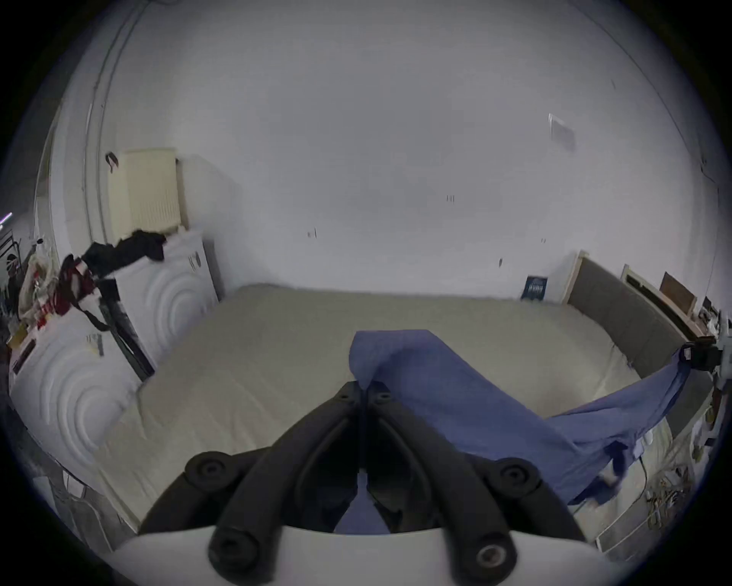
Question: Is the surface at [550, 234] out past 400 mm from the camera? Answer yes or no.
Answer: yes

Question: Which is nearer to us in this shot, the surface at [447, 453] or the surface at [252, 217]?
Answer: surface at [447, 453]

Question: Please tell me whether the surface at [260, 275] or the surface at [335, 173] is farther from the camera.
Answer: surface at [260, 275]

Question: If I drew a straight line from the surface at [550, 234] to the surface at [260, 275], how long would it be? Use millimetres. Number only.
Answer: 1650

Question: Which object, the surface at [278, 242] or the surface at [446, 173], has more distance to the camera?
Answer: surface at [278, 242]

